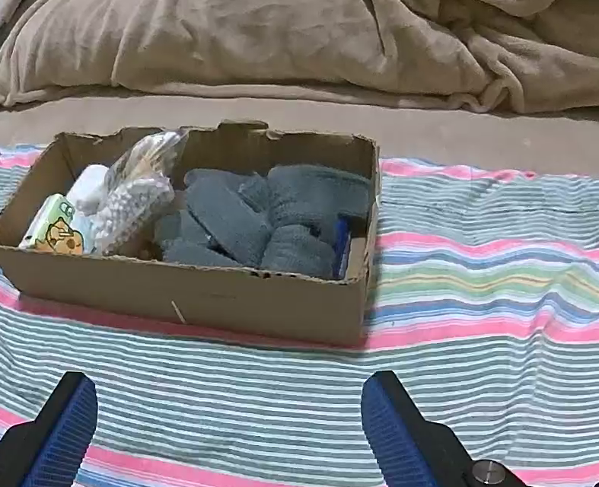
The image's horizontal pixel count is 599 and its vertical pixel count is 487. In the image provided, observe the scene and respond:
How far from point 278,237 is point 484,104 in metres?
0.352

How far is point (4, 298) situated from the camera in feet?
1.002

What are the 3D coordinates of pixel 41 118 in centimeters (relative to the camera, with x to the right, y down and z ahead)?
(-33.9, -17.2, 54.2)

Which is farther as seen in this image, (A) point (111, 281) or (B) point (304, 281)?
(A) point (111, 281)

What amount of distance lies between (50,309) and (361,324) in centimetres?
21.9

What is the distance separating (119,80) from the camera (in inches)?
21.27

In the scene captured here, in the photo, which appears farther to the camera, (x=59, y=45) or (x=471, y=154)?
(x=59, y=45)

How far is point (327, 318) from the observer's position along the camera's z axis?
0.253 metres

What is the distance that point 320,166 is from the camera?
307 millimetres

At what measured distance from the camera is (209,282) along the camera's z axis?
24.2 centimetres

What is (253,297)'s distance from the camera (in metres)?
0.248

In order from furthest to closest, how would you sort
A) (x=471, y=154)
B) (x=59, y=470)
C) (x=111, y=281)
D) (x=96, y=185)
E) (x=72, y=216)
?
(x=471, y=154), (x=96, y=185), (x=72, y=216), (x=111, y=281), (x=59, y=470)

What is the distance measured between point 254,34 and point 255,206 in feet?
0.934

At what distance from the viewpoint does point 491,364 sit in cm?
24.5

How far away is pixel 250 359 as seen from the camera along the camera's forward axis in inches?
10.57

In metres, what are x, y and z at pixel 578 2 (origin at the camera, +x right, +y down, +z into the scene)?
(0.340, -0.278, 0.427)

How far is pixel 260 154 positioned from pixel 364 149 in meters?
0.073

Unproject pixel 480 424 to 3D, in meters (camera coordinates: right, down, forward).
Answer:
(0.100, 0.094, 0.225)

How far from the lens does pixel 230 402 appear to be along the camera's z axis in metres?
0.253

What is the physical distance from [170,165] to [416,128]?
27.4cm

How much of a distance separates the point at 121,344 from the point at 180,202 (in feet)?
0.336

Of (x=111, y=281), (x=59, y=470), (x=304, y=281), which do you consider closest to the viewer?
(x=59, y=470)

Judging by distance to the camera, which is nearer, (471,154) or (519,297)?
(519,297)
